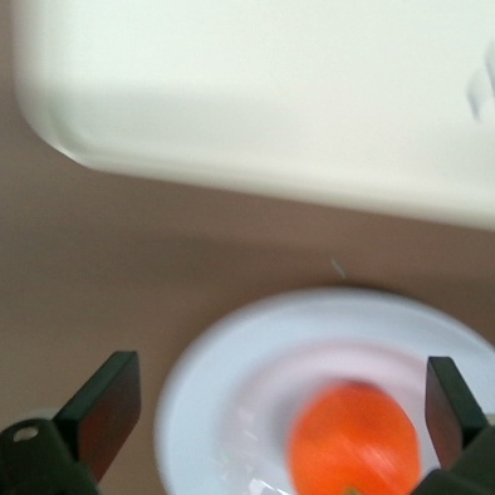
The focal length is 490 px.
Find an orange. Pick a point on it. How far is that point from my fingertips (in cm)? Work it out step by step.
Where the fingertips would meet: at (283, 383), depth ≈ 16.4 cm
Orange: at (354, 439), depth ≈ 24.9 cm
Forward = object depth - fingertip depth = 24.9 - 16.4 = 8.5 cm
Right of the fingertips ≈ 3.1 cm
Down from the fingertips ≈ 6.1 cm
Total distance = √(forward² + right² + down²) = √(8.5² + 3.1² + 6.1²) = 10.9 cm
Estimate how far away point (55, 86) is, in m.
0.266
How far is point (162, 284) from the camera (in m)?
0.295
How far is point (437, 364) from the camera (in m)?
0.142
